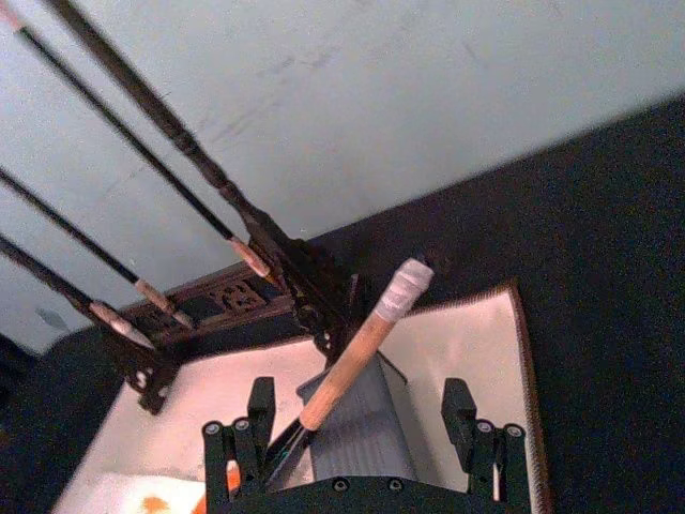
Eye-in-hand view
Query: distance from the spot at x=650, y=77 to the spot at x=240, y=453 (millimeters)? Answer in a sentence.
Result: The segment joining the spot at x=650, y=77 and the spot at x=240, y=453 has a length of 392 mm.
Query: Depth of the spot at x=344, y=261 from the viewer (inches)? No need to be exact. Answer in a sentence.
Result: Looking through the camera, the spot at x=344, y=261 is about 18 in away.
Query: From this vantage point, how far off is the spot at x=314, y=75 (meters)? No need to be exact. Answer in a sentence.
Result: The depth of the spot at x=314, y=75 is 0.37 m.
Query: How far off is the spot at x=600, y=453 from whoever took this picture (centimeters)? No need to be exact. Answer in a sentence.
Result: Measured from the camera, the spot at x=600, y=453 is 21 cm away.
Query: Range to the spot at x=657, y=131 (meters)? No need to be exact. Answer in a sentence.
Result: Measured from the camera, the spot at x=657, y=131 is 0.31 m away.
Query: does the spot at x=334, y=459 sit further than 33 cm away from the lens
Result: no
